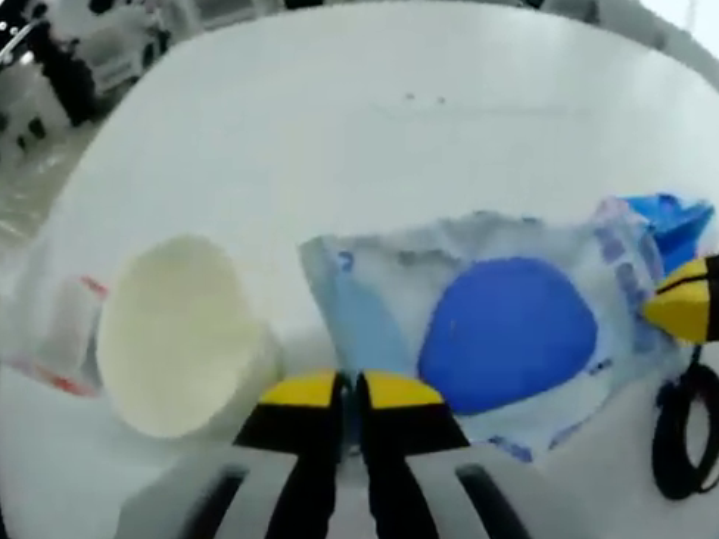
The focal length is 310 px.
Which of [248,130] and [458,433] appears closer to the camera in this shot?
[458,433]

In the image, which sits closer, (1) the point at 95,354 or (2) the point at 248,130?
(1) the point at 95,354

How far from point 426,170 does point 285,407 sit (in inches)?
7.94

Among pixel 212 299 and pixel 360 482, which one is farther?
pixel 360 482

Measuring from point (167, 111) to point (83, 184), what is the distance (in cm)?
15.8

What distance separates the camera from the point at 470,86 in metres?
0.306

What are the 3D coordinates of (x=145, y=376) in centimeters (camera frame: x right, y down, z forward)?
(-7.1, 3.8, 8.3)

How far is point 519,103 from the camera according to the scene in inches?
11.18

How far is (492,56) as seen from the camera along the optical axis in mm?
361

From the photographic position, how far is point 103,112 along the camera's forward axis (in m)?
1.902

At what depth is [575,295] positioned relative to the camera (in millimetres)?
150

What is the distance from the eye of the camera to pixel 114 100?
1595 mm

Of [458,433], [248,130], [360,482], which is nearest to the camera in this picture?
[458,433]

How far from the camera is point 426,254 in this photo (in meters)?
0.147

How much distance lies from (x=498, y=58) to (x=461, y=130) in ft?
0.788

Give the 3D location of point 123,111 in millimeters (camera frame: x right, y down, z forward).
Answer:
(-410, -266, 376)

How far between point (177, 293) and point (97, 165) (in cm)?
36.8

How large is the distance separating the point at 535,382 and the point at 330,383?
0.103 meters

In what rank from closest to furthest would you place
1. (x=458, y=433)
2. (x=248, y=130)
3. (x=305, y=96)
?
1. (x=458, y=433)
2. (x=248, y=130)
3. (x=305, y=96)

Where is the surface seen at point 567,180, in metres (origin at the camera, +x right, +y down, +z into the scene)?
(0.182, -0.072, 0.220)

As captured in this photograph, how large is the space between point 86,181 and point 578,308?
50.9cm

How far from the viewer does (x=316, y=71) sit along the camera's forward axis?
345 millimetres

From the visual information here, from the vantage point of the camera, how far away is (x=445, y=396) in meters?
0.130
